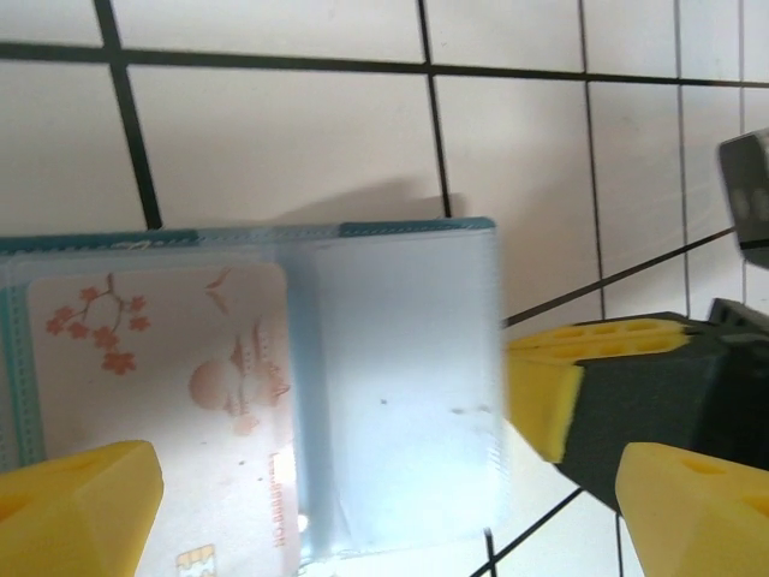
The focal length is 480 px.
Input: Is the pale pink VIP credit card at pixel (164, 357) less than 0.03 m away from the gripper tips or not? Reply YES or NO.
Output: NO
